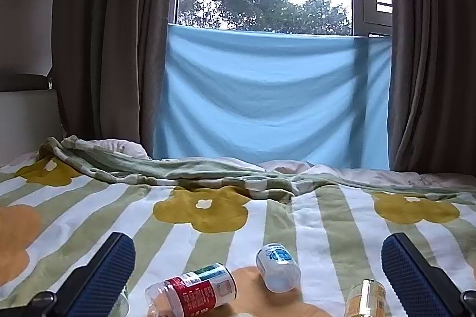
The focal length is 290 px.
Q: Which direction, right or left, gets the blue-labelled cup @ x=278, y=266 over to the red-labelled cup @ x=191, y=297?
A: Left
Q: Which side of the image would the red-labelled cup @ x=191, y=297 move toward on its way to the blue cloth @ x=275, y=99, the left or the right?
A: Right
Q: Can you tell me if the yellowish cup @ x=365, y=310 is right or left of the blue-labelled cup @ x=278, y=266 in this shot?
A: Right
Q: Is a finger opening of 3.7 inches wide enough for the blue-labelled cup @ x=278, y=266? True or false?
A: True
